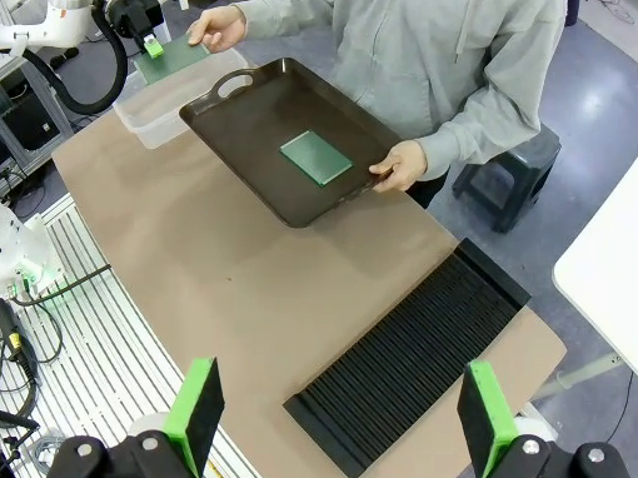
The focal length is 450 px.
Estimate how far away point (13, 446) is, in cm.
77.8
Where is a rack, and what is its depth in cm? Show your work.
Location: (417, 359)
Opposite edges: (378, 323), (443, 392)
Span in pixels = √((443 - 378)² + (392 - 323)²) = 95 px
Actual span ≈ 17.5 cm
Depth = focal length × actual span / span in pixels = 450 × 17.5 / 95 = 82.9 cm
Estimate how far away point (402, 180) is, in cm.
75.7
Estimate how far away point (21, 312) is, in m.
0.964
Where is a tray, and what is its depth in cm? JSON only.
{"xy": [245, 108], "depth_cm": 86.7}
